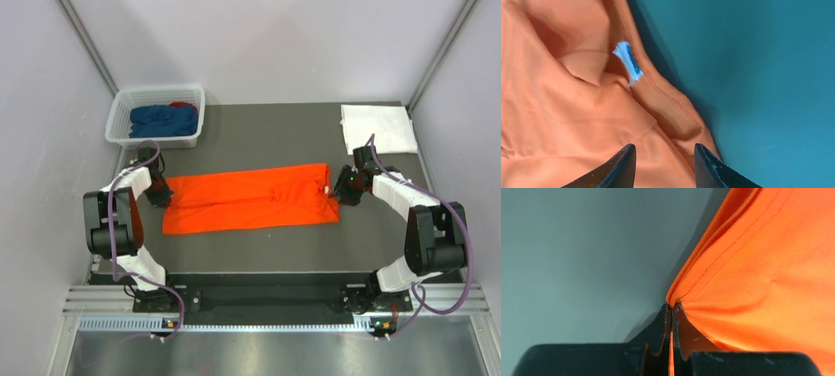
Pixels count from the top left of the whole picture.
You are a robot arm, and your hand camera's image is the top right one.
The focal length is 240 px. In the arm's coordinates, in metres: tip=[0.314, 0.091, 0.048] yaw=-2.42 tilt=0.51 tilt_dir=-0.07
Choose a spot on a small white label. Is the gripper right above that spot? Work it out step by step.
Small white label: at (627, 62)
Where the gripper would land: (680, 122)
Offset right in the picture ≈ -0.040 m
Offset up in the picture ≈ 0.039 m
Picture right, in the arm's axes = (cos(yaw), sin(yaw)) = (cos(-2.42), sin(-2.42)) = (-0.751, -0.661)
Picture up, in the arm's axes = (-sin(yaw), cos(yaw)) = (0.661, -0.751)
Move = offset right * picture right + offset up * picture up = -0.040 * (-0.751, -0.661) + 0.039 * (0.661, -0.751) = (0.056, -0.003) m
Goal = tip + move = (0.314, 0.091) + (0.056, -0.003) = (0.370, 0.088) m
Distance to move = sqrt(0.056^2 + (-0.003)^2) = 0.056 m
Lined up (within 0.02 m)? 0.056 >= 0.02, so no
